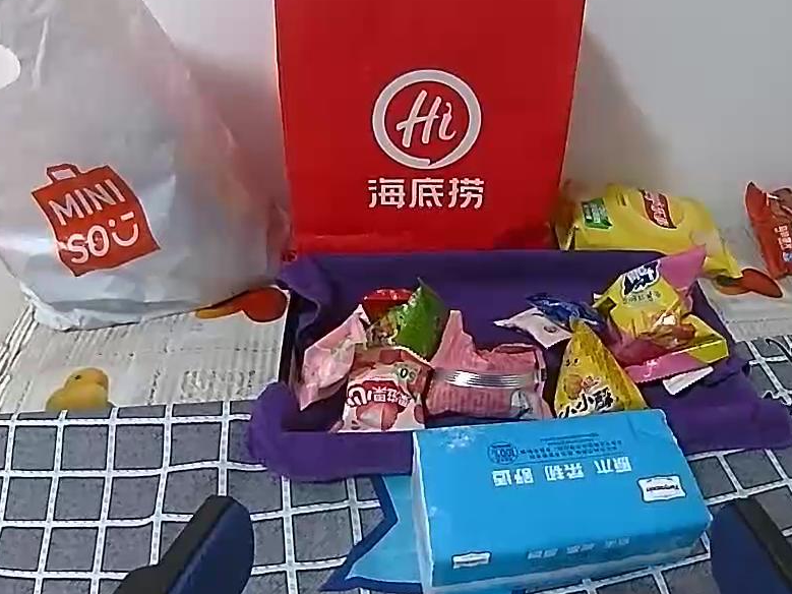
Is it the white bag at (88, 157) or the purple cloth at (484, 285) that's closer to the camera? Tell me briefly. Should be the white bag.
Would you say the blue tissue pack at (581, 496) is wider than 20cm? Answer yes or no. no
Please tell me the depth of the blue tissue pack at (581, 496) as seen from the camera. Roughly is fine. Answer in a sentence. It's about 32cm away.
